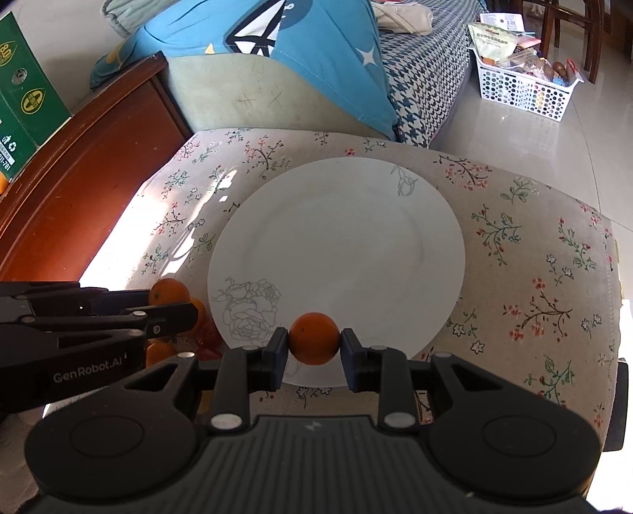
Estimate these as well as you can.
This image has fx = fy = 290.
**Question:** Give a pixel on a white plate, and its distance along the optical axis in m. Return JSON.
**Answer:** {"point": [336, 237], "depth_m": 0.24}

